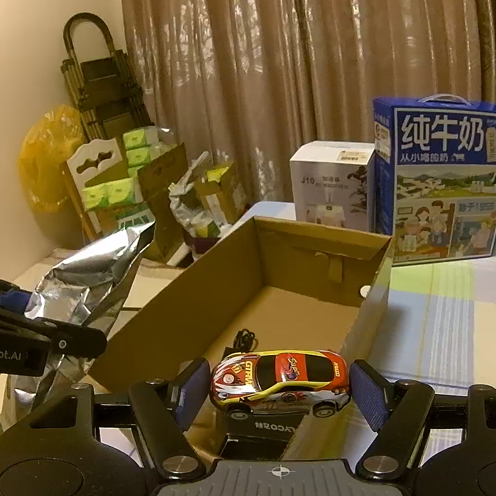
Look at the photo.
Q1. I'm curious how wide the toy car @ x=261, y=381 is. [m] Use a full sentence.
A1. Measured across, the toy car @ x=261, y=381 comes to 0.025 metres.

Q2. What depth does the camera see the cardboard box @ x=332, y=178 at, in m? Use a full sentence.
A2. The cardboard box @ x=332, y=178 sits 0.531 metres from the camera.

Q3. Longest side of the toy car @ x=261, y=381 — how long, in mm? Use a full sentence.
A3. The longest visible dimension of the toy car @ x=261, y=381 is 54 millimetres.

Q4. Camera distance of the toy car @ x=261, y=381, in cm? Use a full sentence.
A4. The camera sees the toy car @ x=261, y=381 at a depth of 12.7 centimetres.

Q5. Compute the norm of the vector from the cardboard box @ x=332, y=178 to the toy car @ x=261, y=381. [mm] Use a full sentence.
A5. The toy car @ x=261, y=381 lies at a distance from the cardboard box @ x=332, y=178 of about 464 millimetres.

